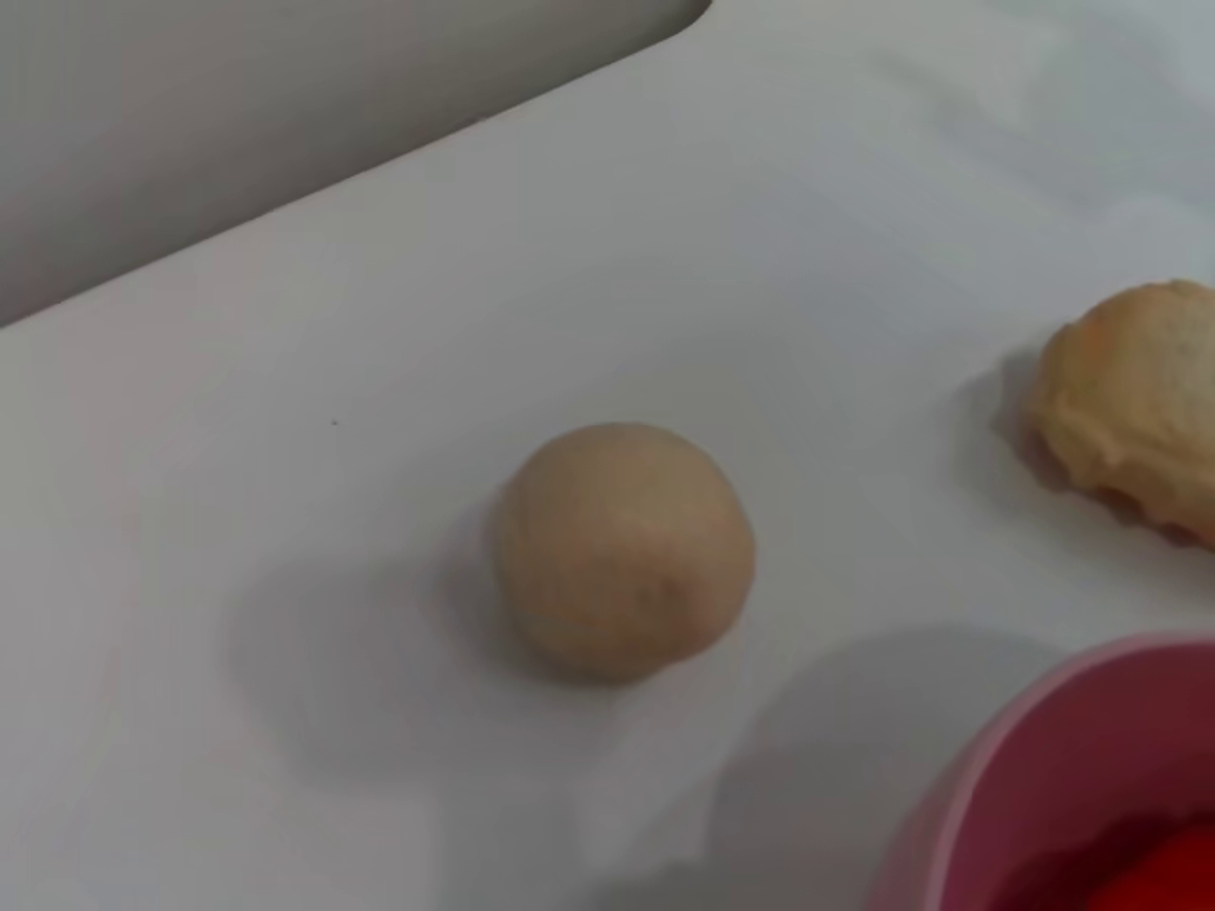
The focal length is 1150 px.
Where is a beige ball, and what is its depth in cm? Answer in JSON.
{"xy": [625, 551], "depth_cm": 24.9}
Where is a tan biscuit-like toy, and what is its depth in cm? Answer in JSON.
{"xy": [1140, 407], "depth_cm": 29.3}
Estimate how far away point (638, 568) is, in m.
0.249
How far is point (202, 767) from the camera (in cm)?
26.2
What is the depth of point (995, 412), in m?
0.327
